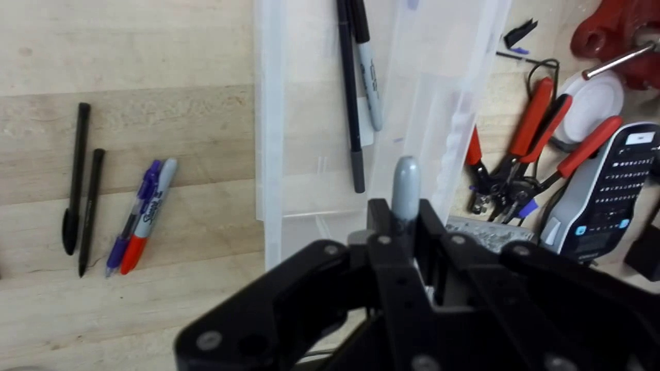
Prompt: I need to know if the red-capped marker is closer than 0.73m to the camera. True or false? Answer 'NOT_FOUND' if you can't see it.
Response: true

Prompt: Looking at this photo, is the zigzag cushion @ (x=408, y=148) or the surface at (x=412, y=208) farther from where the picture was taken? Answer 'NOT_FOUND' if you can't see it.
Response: NOT_FOUND

Prompt: Calculate the distance from the surface at (x=51, y=256) to the dark cap @ (x=360, y=24). Answer 'NOT_FOUND' if you can't see it.
Response: approximately 0.353m

Prompt: Can the camera see the container right now? True or false?
Response: true

Prompt: How far apart, point to point, are the surface at (x=220, y=214) and the dark pen @ (x=349, y=87)? Answer 'NOT_FOUND' if you can't see it.
Response: approximately 0.180m

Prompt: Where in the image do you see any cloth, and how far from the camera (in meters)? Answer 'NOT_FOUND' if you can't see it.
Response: NOT_FOUND

